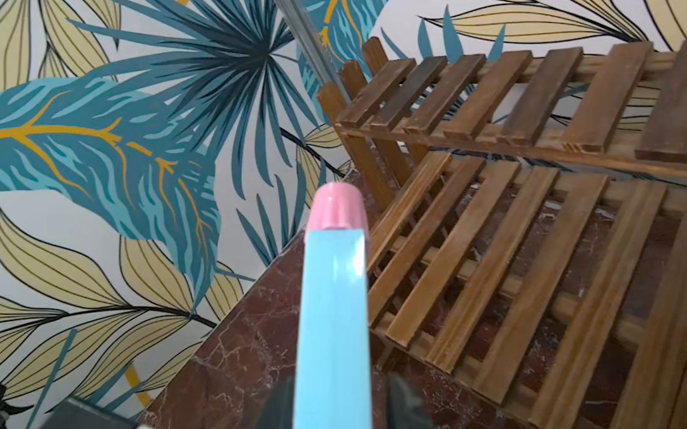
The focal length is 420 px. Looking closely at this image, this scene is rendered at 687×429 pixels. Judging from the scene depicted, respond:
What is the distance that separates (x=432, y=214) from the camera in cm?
43.8

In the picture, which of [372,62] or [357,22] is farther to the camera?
[357,22]

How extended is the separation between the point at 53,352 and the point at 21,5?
0.448 metres

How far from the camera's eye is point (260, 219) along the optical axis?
2.667 ft

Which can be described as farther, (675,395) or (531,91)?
(531,91)

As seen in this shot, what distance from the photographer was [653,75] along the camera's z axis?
0.262 metres

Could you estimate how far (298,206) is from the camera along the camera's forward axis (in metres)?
0.865

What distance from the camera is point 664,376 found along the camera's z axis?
264 millimetres

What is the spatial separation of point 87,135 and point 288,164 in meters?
0.348

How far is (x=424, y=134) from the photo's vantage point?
329 mm

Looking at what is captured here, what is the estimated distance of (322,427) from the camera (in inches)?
3.07

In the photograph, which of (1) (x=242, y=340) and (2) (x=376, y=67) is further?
(1) (x=242, y=340)

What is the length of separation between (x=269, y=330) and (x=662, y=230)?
510 millimetres

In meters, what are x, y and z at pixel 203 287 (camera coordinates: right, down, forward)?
(-0.247, 0.115, 0.768)

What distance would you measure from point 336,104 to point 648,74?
251mm

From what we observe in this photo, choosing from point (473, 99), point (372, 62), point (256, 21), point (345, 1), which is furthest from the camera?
point (256, 21)

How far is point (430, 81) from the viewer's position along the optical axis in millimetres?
380

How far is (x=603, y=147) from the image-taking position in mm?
235

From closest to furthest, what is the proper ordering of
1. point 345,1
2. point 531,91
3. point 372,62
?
1. point 531,91
2. point 372,62
3. point 345,1

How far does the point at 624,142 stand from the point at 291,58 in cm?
65.0

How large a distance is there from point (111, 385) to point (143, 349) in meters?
0.063

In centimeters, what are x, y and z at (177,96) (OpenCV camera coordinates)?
(-26.5, -17.7, 66.0)

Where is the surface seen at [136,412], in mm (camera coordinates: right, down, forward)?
(-343, 299, 741)
